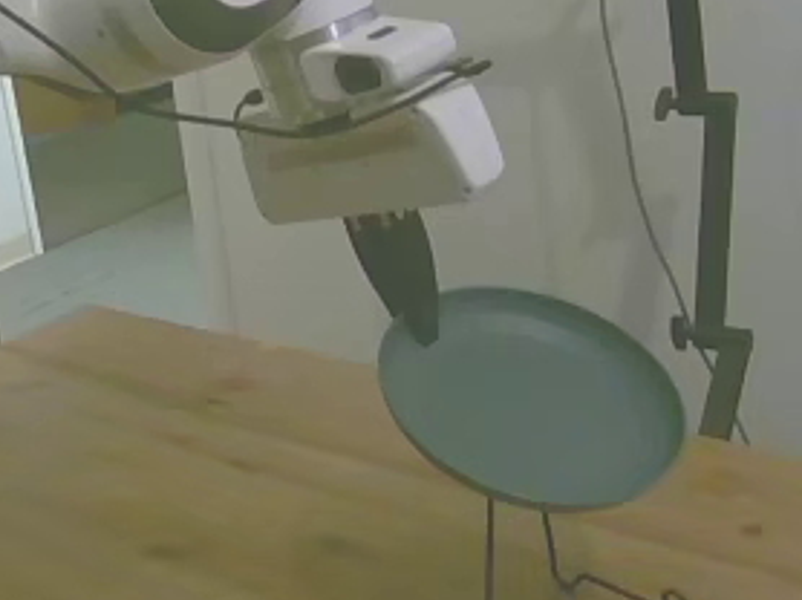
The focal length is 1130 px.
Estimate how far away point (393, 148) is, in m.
0.69
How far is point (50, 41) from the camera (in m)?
0.69
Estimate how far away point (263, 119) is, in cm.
77.0
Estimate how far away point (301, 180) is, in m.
0.76
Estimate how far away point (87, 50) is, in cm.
67.2
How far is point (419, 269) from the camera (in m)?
0.74
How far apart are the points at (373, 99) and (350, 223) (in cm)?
11.3
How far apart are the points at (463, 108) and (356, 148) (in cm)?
8.2
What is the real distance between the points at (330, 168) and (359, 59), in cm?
10.0
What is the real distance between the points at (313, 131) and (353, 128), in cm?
2.6
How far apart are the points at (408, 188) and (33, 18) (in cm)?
25.0
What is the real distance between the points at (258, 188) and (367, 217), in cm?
9.3
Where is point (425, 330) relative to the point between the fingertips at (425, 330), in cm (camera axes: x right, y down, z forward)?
-0.2, -0.2, -1.3
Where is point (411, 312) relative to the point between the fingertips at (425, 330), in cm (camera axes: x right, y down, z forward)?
-1.2, -1.3, -1.4
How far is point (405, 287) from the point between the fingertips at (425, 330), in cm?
4.0
